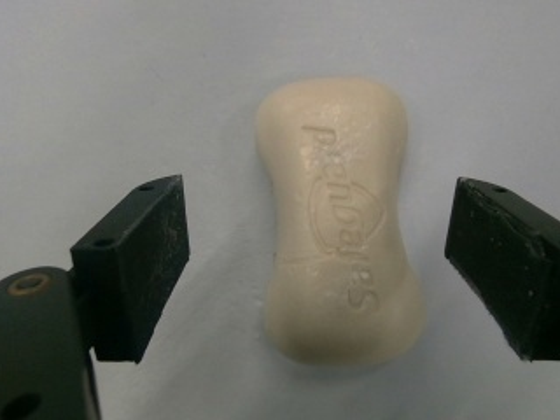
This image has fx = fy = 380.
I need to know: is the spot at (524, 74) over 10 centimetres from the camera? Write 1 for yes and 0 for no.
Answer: 1
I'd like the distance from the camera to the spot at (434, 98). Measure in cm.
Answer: 14.6 centimetres
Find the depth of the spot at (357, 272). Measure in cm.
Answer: 11.1 centimetres
